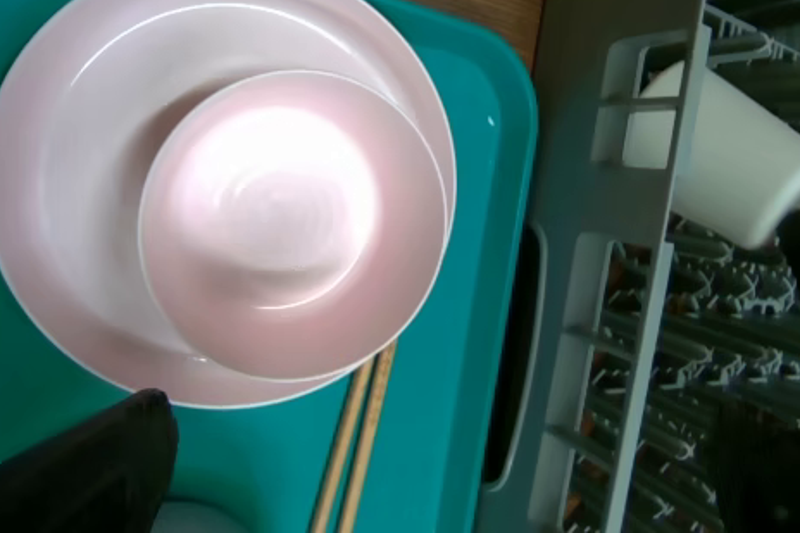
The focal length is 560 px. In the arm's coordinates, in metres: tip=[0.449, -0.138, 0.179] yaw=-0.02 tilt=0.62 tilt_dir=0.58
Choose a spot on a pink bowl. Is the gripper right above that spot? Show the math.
Pink bowl: pixel (295, 230)
Spot straight below the gripper: (241, 257)
Gap right in the image ≈ 0.024 m
Gap up in the image ≈ 0.010 m
Image right, in the arm's axes = (cos(yaw), sin(yaw)) = (cos(-0.02), sin(-0.02)) = (1.000, -0.020)
Image up, in the arm's axes = (-sin(yaw), cos(yaw)) = (0.020, 1.000)
Move = gap right × image right + gap up × image up = 0.024 × (1.000, -0.020) + 0.010 × (0.020, 1.000) = (0.024, 0.010) m
Target = tip + move = (0.449, -0.138) + (0.024, 0.010) = (0.473, -0.128) m
Length of the move = √(0.024² + 0.010²) = 0.026 m
Lined up (within 0.02 m)? 0.026 ≥ 0.02, so no
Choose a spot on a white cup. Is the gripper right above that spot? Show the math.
White cup: pixel (756, 176)
Spot straight below the gripper: (241, 257)
Gap right in the image ≈ 0.210 m
Gap up in the image ≈ 0.037 m
Image right, in the arm's axes = (cos(yaw), sin(yaw)) = (cos(-0.02), sin(-0.02)) = (1.000, -0.020)
Image up, in the arm's axes = (-sin(yaw), cos(yaw)) = (0.020, 1.000)
Move = gap right × image right + gap up × image up = 0.210 × (1.000, -0.020) + 0.037 × (0.020, 1.000) = (0.211, 0.033) m
Target = tip + move = (0.449, -0.138) + (0.211, 0.033) = (0.660, -0.105) m
Length of the move = √(0.211² + 0.033²) = 0.214 m
Lined up (within 0.02 m)? 0.214 ≥ 0.02, so no
